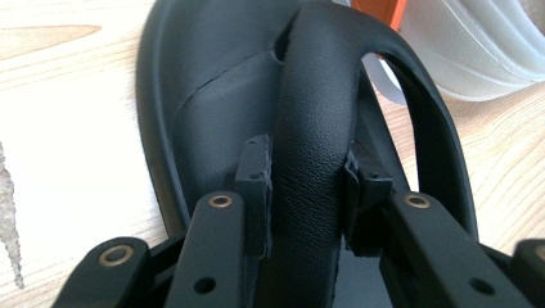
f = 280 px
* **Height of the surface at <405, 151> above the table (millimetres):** 0
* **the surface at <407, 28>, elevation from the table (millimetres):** 24
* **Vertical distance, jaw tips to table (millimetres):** 30
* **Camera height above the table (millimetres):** 130
